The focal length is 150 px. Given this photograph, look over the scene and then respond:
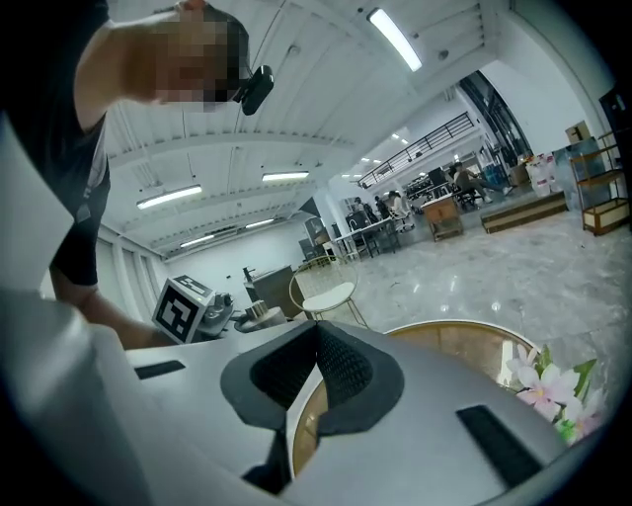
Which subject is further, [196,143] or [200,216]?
[200,216]

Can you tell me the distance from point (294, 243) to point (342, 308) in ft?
13.958

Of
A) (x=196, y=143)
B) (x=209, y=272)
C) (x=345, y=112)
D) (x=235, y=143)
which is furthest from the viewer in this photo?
(x=209, y=272)

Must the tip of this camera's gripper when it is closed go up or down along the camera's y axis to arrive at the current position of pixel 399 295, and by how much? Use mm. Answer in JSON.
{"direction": "down", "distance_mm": 484}

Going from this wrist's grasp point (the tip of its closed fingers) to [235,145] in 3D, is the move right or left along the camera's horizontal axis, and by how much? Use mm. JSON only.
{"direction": "left", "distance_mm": 1275}

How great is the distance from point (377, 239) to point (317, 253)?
7.036 ft

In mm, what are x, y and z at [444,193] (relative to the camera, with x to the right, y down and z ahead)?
(3338, -1425, 3043)

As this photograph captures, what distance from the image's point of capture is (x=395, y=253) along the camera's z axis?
3.171 m

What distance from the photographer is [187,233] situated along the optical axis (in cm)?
414.7

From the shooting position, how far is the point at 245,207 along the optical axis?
4.676m

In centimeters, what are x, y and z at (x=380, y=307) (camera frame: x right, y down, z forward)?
(69.0, 64.6, 147.0)

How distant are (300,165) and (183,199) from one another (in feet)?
9.893

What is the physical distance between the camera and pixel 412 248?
2917 mm

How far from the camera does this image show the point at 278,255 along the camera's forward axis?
18.359 feet

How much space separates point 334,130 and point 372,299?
333.4cm

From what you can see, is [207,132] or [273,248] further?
[273,248]

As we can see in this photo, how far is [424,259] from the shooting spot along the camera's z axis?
2.103 metres

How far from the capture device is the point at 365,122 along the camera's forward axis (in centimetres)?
265.1

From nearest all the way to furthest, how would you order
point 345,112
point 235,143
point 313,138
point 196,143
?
point 196,143 → point 235,143 → point 345,112 → point 313,138

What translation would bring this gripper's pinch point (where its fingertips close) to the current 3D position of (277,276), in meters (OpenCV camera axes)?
(-0.433, 0.269, 1.543)

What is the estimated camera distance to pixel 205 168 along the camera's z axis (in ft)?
7.308

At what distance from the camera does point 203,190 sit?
9.184ft

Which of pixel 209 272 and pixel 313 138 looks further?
pixel 209 272

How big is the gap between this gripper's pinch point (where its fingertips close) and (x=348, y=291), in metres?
1.027

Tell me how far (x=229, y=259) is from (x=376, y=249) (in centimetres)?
504.7

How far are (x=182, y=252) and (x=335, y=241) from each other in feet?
17.987

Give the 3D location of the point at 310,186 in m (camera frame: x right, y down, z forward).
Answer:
(-0.204, -2.076, 4.795)
